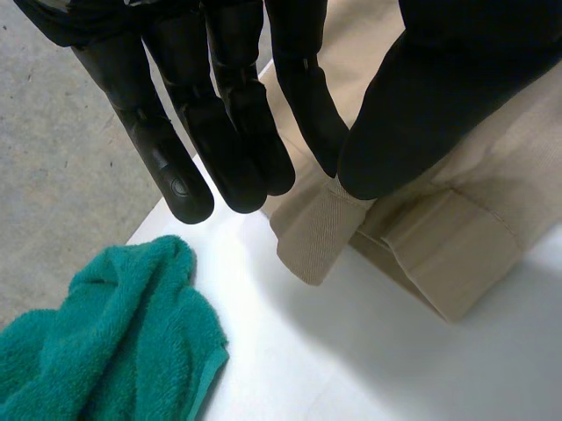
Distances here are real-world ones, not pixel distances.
Compute the norm of the vector from the point at (489, 377) to the point at (49, 60).
Around 64.4 cm
Compute the norm of the vector from the point at (374, 366) to the point at (72, 123).
Around 58.4 cm
Compute the norm of the vector from the point at (92, 279) to the point at (261, 253).
Around 17.5 cm
Need the farther of the point at (374, 366) and the point at (261, 253) from the camera.
The point at (261, 253)
Need the closer of the point at (489, 377) and the point at (254, 339) to the camera.
The point at (489, 377)
So how far away from us is the point at (72, 123) in this picture?
Around 54.1 cm
Say whether the point at (49, 60) is located less than 40 cm from the camera that shot this. Return a boolean.
False
